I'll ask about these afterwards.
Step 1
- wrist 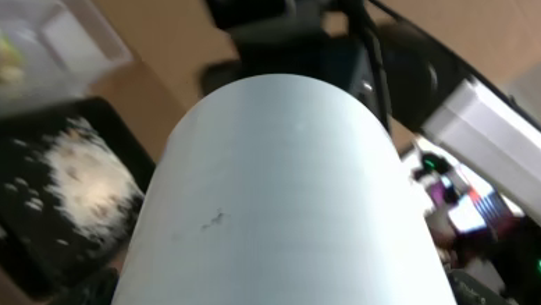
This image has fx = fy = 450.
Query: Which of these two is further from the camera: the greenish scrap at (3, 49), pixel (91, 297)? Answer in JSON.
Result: {"result": "greenish scrap at (3, 49)"}
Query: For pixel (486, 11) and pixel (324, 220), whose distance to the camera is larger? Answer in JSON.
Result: {"result": "pixel (486, 11)"}
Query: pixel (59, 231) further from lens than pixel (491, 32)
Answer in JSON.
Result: {"result": false}
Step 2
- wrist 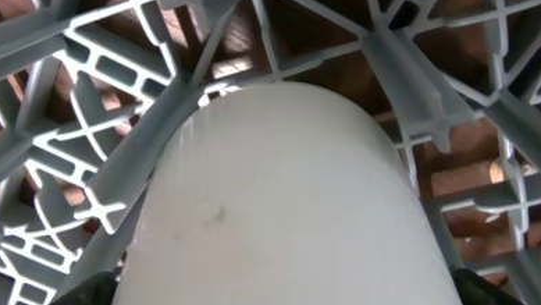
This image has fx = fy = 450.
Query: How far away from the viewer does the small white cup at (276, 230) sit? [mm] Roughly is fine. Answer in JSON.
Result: {"result_mm": 78}
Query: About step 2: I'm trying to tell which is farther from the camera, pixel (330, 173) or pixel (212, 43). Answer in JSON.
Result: {"result": "pixel (212, 43)"}
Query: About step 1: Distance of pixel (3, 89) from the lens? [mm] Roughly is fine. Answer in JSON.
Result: {"result_mm": 481}
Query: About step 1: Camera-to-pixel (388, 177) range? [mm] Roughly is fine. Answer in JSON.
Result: {"result_mm": 95}
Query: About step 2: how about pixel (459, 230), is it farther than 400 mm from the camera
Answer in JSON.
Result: {"result": false}
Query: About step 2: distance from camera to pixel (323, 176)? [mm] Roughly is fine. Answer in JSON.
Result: {"result_mm": 88}
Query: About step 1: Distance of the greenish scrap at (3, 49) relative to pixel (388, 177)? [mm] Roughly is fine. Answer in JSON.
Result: {"result_mm": 580}
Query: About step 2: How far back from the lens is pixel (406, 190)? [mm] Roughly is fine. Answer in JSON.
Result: {"result_mm": 98}
